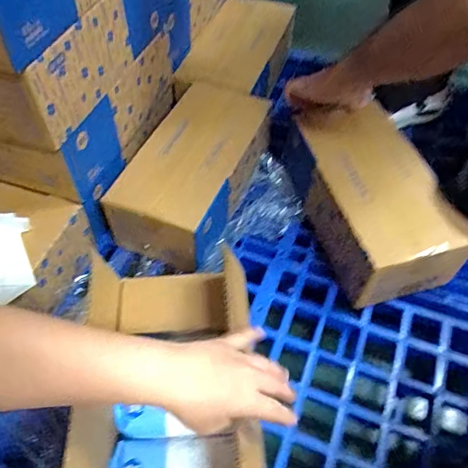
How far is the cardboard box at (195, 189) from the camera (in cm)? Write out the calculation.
Endpoints: (231, 89), (139, 253)
Actual span ~ 33.2 cm
Apparent span = sqrt((231 - 139)**2 + (253 - 89)**2) = 188 px
Focal length ~ 430 px
Distance = focal length * actual span / apparent span = 430 * 33.2 / 188 = 75.9 cm
